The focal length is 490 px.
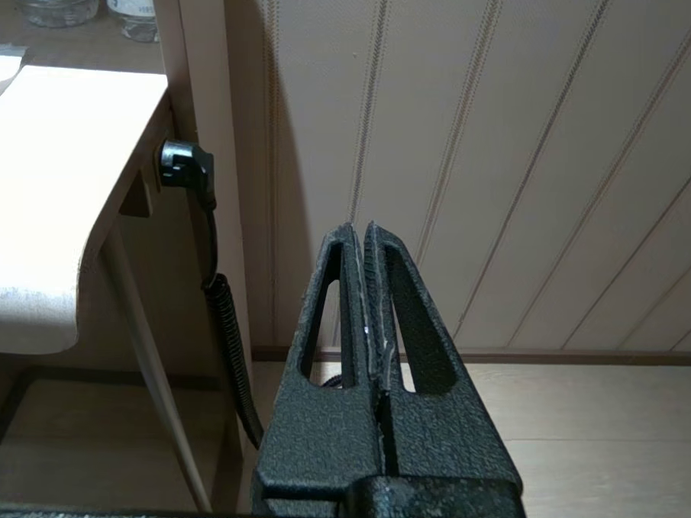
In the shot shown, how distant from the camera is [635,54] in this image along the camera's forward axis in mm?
585

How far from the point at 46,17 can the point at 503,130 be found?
537 mm

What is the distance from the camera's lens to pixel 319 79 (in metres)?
0.608

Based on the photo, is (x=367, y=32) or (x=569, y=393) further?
(x=569, y=393)

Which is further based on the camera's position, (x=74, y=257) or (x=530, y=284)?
(x=530, y=284)

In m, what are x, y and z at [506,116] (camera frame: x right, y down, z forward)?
(0.209, -0.186, 0.650)

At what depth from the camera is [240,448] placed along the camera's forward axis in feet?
3.285

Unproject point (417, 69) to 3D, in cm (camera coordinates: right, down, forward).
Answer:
(8.6, -23.1, 60.2)

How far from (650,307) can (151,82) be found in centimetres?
96.8

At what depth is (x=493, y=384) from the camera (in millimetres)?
1057

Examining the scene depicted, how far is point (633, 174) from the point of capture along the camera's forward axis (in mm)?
718

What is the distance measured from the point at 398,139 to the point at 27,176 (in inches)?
19.29

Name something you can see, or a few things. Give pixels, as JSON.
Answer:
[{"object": "cable", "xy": [186, 166]}]

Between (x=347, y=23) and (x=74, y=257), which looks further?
(x=347, y=23)

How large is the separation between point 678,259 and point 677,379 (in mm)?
376

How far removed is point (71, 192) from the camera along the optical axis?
27.4 cm

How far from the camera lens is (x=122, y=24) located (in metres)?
0.409

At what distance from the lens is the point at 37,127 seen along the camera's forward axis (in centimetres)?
31.3
